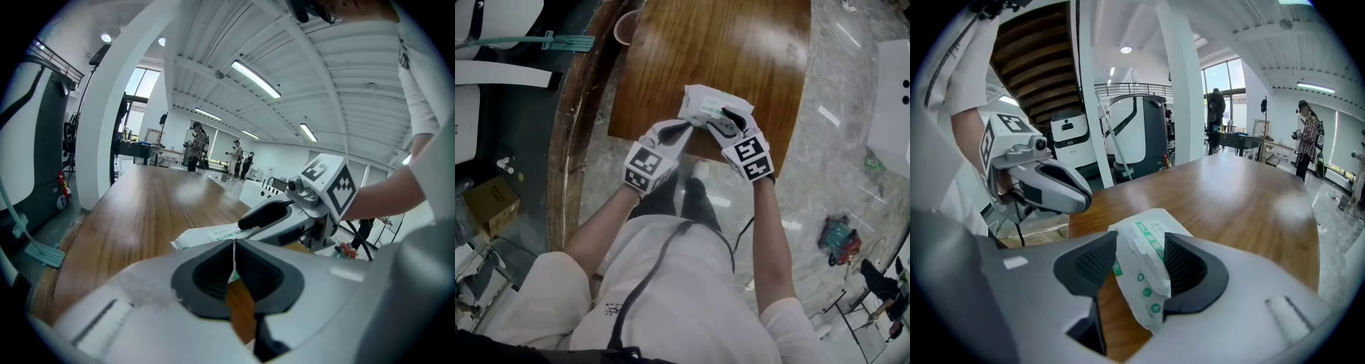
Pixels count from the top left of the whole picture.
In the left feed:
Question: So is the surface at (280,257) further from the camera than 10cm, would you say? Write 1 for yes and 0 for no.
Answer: 0

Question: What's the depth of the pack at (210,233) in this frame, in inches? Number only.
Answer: 7.8

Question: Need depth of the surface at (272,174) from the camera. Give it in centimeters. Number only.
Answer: 485.9

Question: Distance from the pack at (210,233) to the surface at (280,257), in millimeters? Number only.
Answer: 157

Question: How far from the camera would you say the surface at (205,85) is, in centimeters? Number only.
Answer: 251.2

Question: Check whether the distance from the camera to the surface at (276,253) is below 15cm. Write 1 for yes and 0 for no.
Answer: 1

